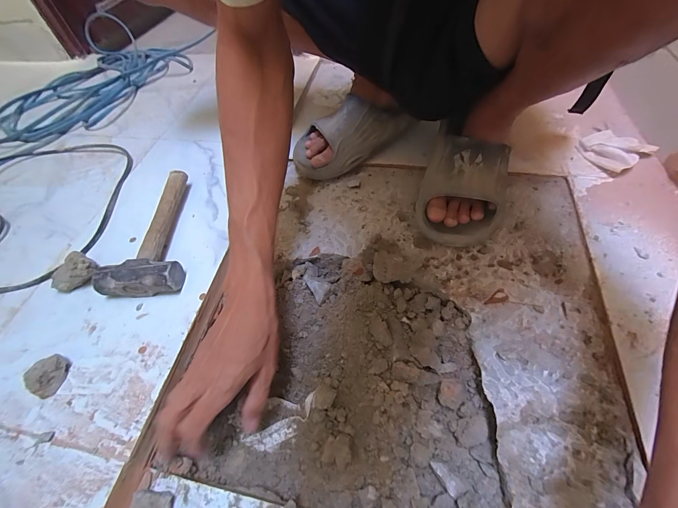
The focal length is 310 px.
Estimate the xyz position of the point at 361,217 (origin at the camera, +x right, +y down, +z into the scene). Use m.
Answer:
(0.037, -0.060, 0.515)

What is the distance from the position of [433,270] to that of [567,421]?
0.219m

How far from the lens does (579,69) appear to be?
24.7cm

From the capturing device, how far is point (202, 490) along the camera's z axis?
12.48 inches

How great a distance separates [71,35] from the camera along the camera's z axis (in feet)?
2.809

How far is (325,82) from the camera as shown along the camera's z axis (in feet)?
2.522

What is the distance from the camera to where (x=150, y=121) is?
2.225 ft

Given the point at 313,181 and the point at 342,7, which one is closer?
the point at 342,7

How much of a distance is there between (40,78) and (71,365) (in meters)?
0.940

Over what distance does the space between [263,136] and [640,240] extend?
0.521m

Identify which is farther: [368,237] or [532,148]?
[532,148]

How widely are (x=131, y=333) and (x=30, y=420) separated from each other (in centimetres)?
12.1

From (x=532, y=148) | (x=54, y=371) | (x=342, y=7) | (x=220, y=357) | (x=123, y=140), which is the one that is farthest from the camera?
(x=123, y=140)

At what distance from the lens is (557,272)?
17.08 inches

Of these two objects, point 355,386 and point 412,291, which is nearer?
point 355,386

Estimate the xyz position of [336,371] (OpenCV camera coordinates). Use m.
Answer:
(-0.004, 0.150, 0.402)

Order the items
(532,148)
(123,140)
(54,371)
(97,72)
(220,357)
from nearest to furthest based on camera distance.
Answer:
(220,357), (54,371), (532,148), (123,140), (97,72)

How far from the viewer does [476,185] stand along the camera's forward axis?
46.1cm

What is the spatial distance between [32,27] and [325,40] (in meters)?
0.974

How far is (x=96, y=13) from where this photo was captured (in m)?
0.870

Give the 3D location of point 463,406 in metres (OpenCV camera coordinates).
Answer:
(0.144, 0.177, 0.368)

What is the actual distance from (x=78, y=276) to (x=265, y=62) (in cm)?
36.2

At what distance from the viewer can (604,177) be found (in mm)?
515
